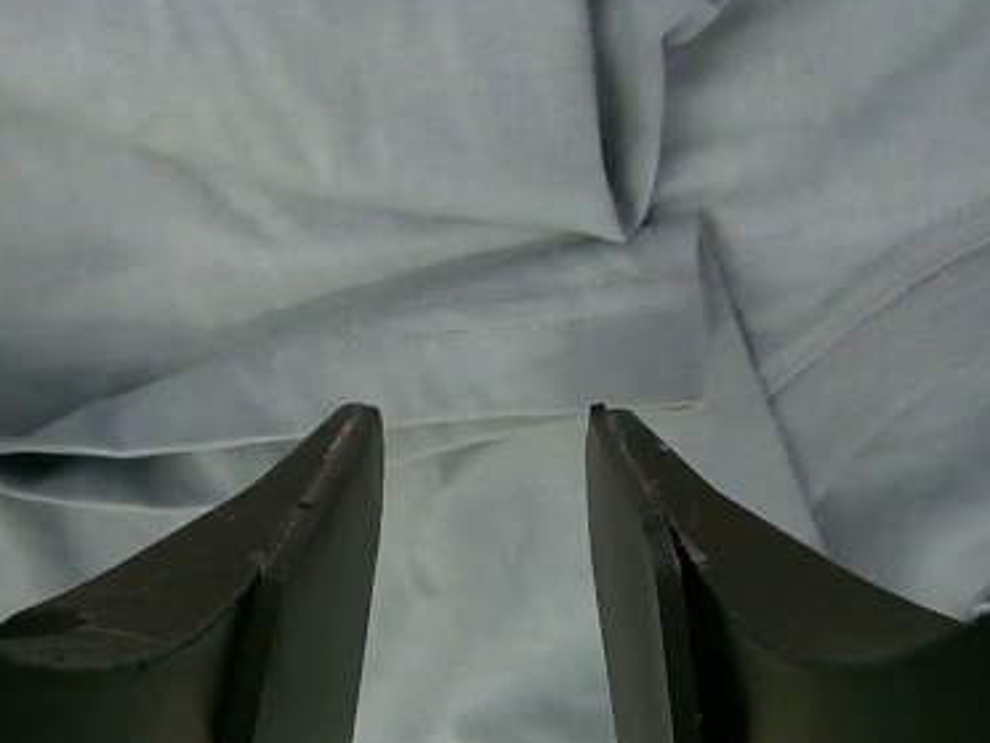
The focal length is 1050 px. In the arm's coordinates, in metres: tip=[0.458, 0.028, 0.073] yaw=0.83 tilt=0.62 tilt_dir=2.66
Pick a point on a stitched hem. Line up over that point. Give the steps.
Stitched hem: at (544, 347)
Spot straight below the gripper: (542, 308)
Offset right in the picture ≈ 0.000 m
Offset up in the picture ≈ -0.009 m
Picture right, in the arm's axes = (cos(yaw), sin(yaw)) = (cos(0.83), sin(0.83)) = (0.675, 0.738)
Picture up, in the arm's axes = (-sin(yaw), cos(yaw)) = (-0.738, 0.675)
Move = offset right × picture right + offset up × picture up = 0.000 × (0.675, 0.738) + (-0.009) × (-0.738, 0.675) = (0.007, -0.006) m
Target = tip + move = (0.458, 0.028) + (0.007, -0.006) = (0.465, 0.022) m
Distance to move = √(0.007² + (-0.006)²) = 0.009 m
Lined up before moving (within 0.02 m)? 0.009 < 0.02, so yes
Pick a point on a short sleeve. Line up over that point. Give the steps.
Short sleeve: at (970, 155)
Spot straight below the gripper: (542, 308)
Offset right in the picture ≈ 0.078 m
Offset up in the picture ≈ 0.031 m
Picture right, in the arm's axes = (cos(yaw), sin(yaw)) = (cos(0.83), sin(0.83)) = (0.675, 0.738)
Picture up, in the arm's axes = (-sin(yaw), cos(yaw)) = (-0.738, 0.675)
Move = offset right × picture right + offset up × picture up = 0.078 × (0.675, 0.738) + 0.031 × (-0.738, 0.675) = (0.030, 0.078) m
Target = tip + move = (0.458, 0.028) + (0.030, 0.078) = (0.488, 0.106) m
Distance to move = √(0.030² + 0.078²) = 0.084 m
Lined up before moving (within 0.02 m)? 0.084 ≥ 0.02, so no
